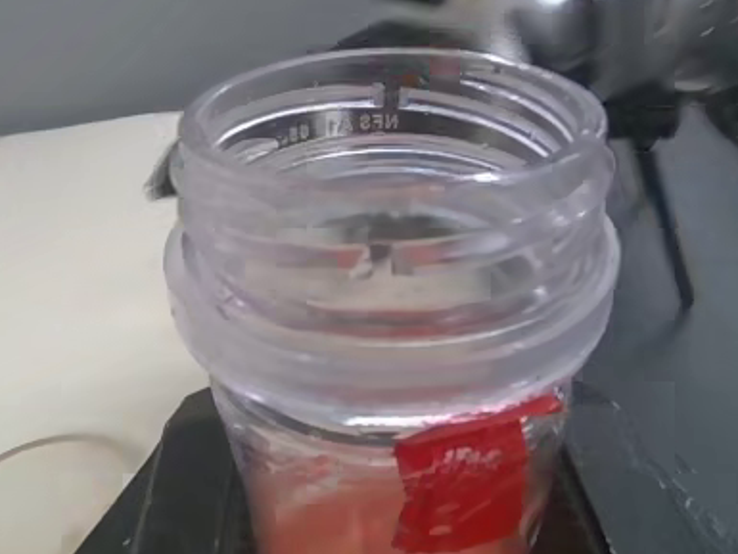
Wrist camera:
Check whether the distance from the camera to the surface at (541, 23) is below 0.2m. no
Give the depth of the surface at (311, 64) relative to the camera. 0.078m
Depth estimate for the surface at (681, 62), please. 0.323m
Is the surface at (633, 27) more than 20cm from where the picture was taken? yes
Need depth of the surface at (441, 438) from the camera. 0.057m
